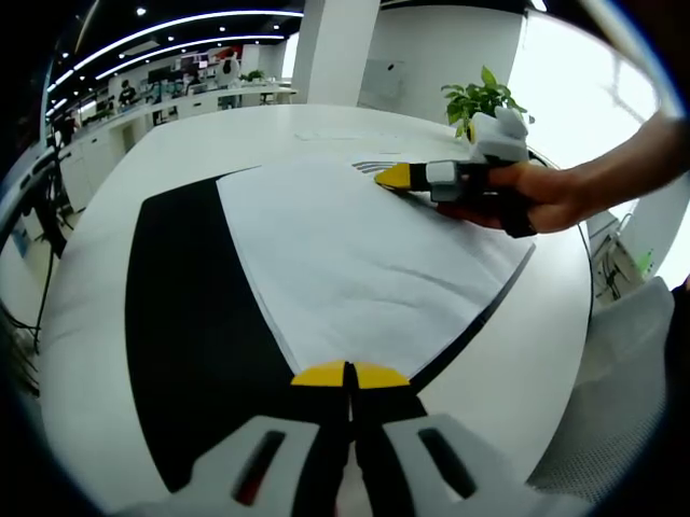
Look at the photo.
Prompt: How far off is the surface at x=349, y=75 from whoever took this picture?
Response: 218.8 cm.

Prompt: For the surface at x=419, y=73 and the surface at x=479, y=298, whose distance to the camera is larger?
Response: The surface at x=419, y=73.

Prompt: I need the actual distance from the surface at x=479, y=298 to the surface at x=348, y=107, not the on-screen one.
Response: 107.9 cm.

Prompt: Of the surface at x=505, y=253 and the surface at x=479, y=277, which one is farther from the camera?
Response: The surface at x=505, y=253.

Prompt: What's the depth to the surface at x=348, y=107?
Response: 92.0 cm.

